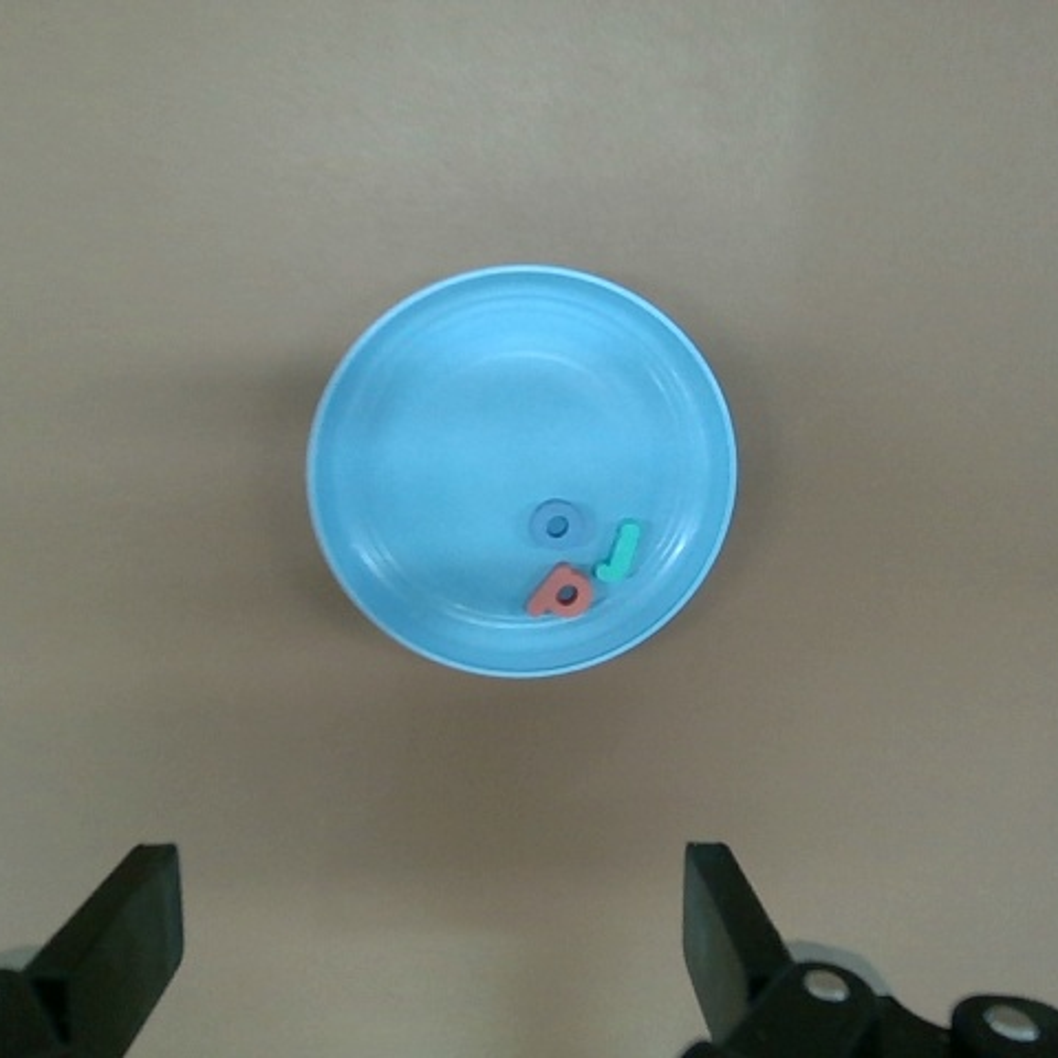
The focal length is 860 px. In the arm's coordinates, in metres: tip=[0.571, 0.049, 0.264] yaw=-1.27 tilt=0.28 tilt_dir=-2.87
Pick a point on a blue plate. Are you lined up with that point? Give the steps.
Blue plate: pixel (523, 452)
Going straight down, the gripper lands at: (470, 467)
Offset right in the image ≈ 0.026 m
Offset up in the image ≈ 0.007 m
Image right, in the arm's axes = (cos(yaw), sin(yaw)) = (cos(-1.27), sin(-1.27)) = (0.296, -0.955)
Image up, in the arm's axes = (-sin(yaw), cos(yaw)) = (0.955, 0.296)
Move = offset right × image right + offset up × image up = 0.026 × (0.296, -0.955) + 0.007 × (0.955, 0.296) = (0.014, -0.023) m
New position = tip + move = (0.571, 0.049) + (0.014, -0.023) = (0.585, 0.026) m
Length of the move = √(0.014² + (-0.023)²) = 0.027 m
Lined up (within 0.02 m)? 0.027 ≥ 0.02, so no
